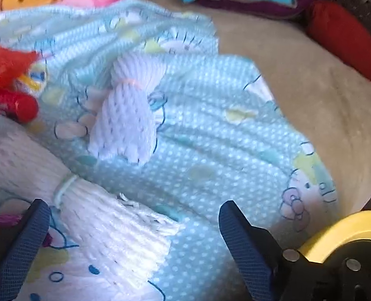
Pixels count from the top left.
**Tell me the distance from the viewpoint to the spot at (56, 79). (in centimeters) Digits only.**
25.2

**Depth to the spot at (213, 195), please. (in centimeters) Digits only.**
18.6

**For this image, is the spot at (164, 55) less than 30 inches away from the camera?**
Yes

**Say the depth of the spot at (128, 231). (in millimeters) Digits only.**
128

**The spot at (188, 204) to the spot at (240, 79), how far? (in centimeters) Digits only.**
17.0

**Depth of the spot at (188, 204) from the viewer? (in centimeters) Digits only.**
17.9

